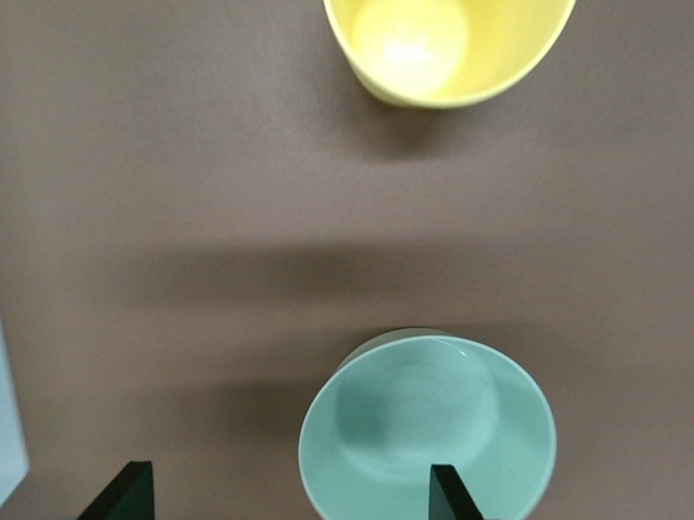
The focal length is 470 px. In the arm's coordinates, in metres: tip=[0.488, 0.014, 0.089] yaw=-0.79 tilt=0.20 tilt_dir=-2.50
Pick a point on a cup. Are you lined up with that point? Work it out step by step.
Cup: at (420, 398)
Where the gripper would land: (309, 359)
Error right in the picture ≈ 0.062 m
Error up in the picture ≈ -0.024 m
Picture right, in the arm's axes = (cos(yaw), sin(yaw)) = (cos(-0.79), sin(-0.79)) = (0.704, -0.710)
Picture up, in the arm's axes = (-sin(yaw), cos(yaw)) = (0.710, 0.704)
Move = error right × picture right + error up × picture up = 0.062 × (0.704, -0.710) + (-0.024) × (0.710, 0.704) = (0.027, -0.061) m
New position = tip + move = (0.488, 0.014) + (0.027, -0.061) = (0.515, -0.047) m
Distance to move = √(0.027² + (-0.061)²) = 0.067 m
Lined up (within 0.02 m)? 0.067 ≥ 0.02, so no
